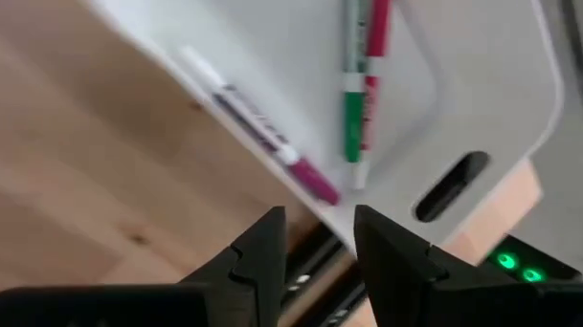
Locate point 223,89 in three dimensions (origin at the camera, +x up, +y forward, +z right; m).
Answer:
(0.042, 0.176, -0.038)

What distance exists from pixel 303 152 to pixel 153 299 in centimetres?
17.3

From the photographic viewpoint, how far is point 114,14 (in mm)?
148

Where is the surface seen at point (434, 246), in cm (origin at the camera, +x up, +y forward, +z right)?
(-1.9, 7.2, 3.3)

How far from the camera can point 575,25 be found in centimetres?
155.7

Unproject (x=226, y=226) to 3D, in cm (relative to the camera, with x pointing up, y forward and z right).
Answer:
(-4.2, 20.9, -4.4)

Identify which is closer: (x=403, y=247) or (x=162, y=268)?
(x=403, y=247)

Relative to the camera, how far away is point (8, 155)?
0.15m

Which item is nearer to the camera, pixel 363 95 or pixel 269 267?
pixel 269 267

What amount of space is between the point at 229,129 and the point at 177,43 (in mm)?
55

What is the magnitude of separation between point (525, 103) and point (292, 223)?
0.17 m

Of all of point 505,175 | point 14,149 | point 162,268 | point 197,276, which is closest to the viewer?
point 197,276

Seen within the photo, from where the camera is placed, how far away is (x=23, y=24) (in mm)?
139

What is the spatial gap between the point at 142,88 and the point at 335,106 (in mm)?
115

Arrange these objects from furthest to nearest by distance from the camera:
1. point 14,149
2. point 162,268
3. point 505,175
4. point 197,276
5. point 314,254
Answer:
point 314,254 → point 162,268 → point 505,175 → point 14,149 → point 197,276

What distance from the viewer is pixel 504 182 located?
0.571 ft

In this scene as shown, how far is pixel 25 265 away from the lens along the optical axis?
171 millimetres

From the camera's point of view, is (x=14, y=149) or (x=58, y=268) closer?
(x=14, y=149)

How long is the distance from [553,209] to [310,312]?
254.8cm

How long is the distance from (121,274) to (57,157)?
81mm

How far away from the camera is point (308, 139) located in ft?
0.67

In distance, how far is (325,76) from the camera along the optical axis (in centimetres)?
19.4

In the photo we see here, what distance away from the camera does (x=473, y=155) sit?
0.20 meters
